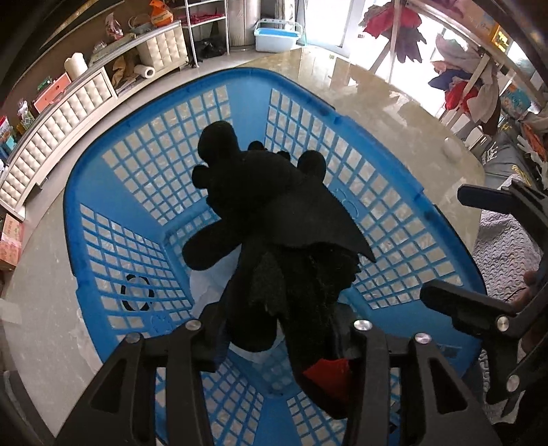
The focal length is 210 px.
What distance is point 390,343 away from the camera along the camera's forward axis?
0.07 metres

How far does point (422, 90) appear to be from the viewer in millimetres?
1029

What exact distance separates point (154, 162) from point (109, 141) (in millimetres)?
42

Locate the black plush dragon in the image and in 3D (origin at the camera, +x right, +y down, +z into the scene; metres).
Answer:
(274, 220), at (-0.001, -0.005, 0.101)

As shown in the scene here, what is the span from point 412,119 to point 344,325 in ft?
1.43

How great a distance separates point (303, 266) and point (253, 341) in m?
0.04

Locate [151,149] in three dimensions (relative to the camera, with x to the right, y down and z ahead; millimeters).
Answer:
(-100, -64, 136)

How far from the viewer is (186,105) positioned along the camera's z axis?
0.417ft

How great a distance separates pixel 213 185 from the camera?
111 mm

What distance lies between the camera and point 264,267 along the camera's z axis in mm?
87

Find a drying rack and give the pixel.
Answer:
[472, 83]

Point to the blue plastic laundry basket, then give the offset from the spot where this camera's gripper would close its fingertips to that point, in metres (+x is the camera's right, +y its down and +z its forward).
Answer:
[103,213], offset (-0.129, -0.048, -0.014)

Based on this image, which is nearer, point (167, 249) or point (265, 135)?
point (265, 135)

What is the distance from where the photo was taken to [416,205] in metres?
0.10

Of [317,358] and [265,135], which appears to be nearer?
[317,358]

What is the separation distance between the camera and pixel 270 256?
0.296ft

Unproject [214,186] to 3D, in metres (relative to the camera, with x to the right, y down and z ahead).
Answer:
(-0.035, -0.024, 0.110)

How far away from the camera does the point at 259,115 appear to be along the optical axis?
0.511 feet

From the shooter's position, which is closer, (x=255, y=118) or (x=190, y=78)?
(x=255, y=118)

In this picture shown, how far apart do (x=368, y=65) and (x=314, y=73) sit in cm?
139.4
